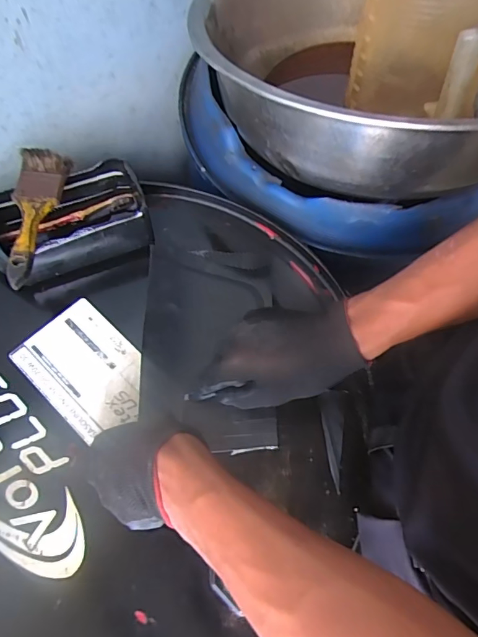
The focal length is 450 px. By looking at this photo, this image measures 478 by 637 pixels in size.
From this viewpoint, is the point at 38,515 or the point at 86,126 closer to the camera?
the point at 38,515

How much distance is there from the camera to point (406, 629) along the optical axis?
196 mm

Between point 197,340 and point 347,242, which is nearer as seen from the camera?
point 197,340

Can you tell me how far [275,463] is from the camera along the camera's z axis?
18.06 inches

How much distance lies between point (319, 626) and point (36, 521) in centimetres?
32.2

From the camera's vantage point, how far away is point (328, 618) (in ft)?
0.681

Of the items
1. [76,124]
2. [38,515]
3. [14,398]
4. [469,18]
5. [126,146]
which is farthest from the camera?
[126,146]

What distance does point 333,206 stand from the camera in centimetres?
56.5

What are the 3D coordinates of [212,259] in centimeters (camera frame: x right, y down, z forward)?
(-3.3, -7.3, 55.7)

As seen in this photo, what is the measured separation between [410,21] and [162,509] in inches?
24.66

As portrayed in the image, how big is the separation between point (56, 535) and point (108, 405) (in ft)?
0.422

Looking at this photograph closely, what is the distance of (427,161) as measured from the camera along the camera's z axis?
1.556 feet

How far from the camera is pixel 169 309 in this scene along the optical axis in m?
0.517

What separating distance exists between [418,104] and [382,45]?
91 mm

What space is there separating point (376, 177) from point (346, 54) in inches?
18.15

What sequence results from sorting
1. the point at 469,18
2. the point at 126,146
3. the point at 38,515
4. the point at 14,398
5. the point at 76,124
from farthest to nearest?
the point at 126,146 > the point at 76,124 > the point at 469,18 > the point at 14,398 > the point at 38,515

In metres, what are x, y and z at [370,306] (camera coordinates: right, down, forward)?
(0.113, -0.011, 0.388)

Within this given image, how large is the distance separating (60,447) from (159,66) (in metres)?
0.631

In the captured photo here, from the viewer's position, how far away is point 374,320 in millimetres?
382

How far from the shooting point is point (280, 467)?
18.01 inches

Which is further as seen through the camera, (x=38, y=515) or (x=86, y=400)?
(x=86, y=400)

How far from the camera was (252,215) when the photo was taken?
0.592 m

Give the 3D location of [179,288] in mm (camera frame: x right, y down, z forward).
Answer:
(-70, -35, 529)
